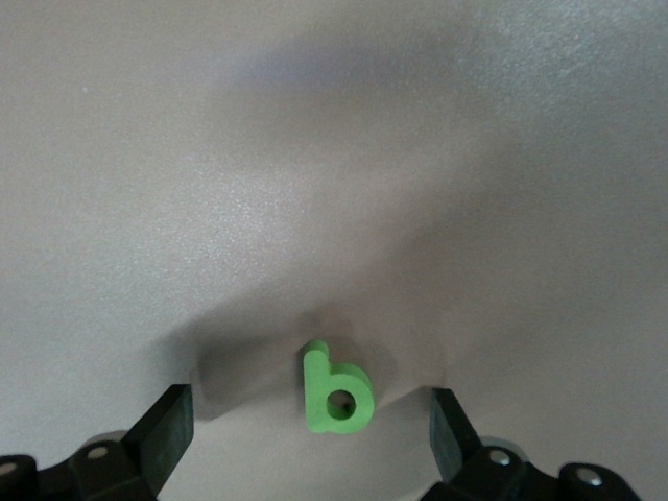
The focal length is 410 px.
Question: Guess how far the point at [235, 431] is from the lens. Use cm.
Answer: 15.3 cm

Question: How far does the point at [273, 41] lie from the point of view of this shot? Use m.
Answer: 0.122 m

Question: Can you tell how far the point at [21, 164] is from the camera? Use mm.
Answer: 132 mm

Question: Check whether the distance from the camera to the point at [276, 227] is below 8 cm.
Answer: no

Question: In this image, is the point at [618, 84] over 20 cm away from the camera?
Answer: no

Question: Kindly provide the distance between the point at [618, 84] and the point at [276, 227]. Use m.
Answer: 0.115 m

